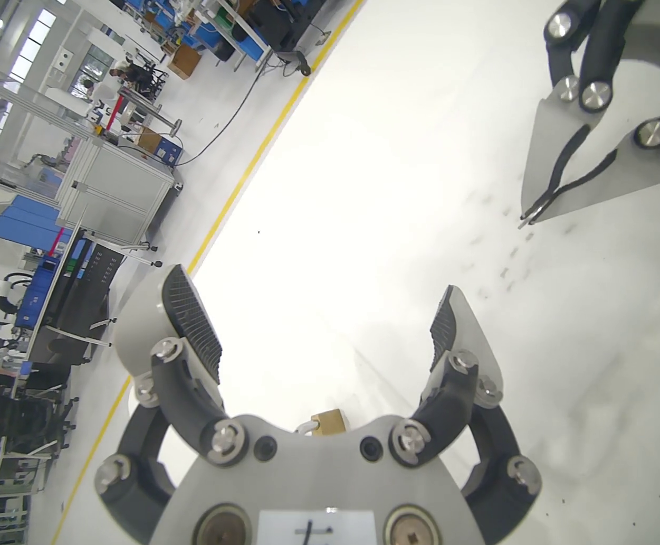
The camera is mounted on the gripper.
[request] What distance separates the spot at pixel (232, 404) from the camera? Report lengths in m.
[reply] Roughly 0.290 m
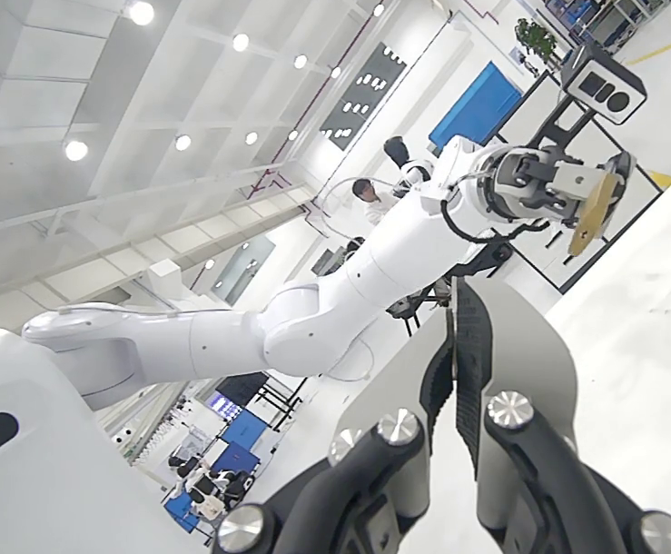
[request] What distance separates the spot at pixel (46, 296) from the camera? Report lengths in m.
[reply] Roughly 5.098 m
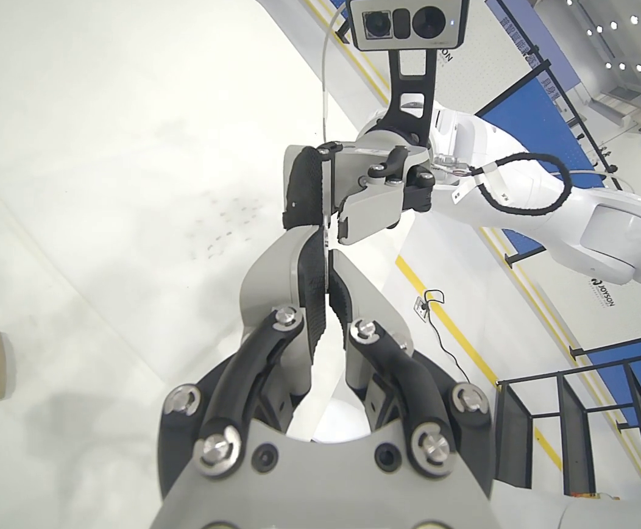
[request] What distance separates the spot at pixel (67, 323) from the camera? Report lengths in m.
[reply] Roughly 0.221 m
